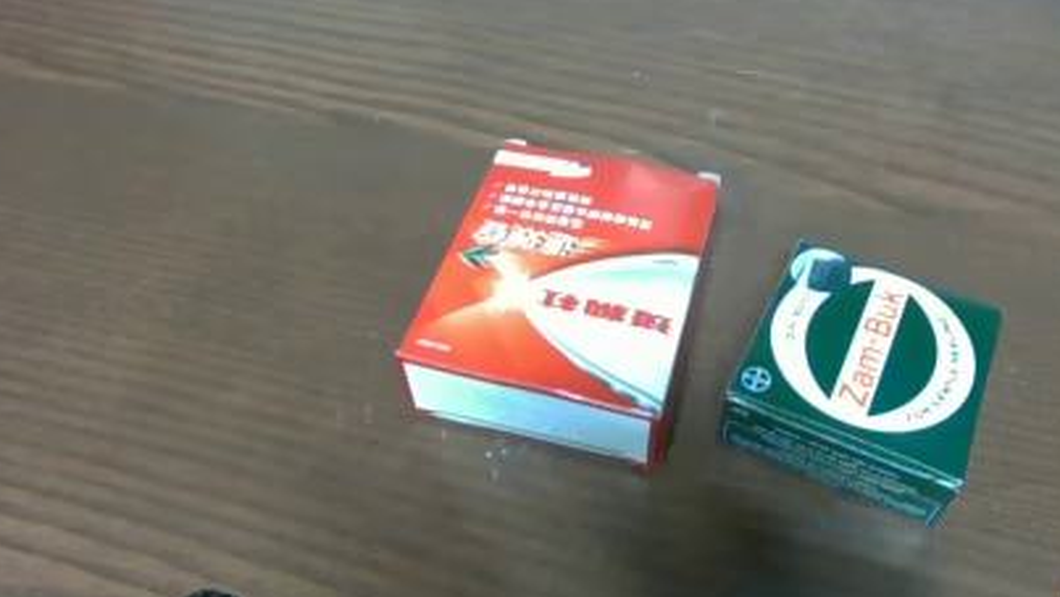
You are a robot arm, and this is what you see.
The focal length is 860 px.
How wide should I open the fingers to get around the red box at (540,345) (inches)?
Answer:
~2.7in
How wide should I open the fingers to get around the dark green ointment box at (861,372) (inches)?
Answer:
~2.4in
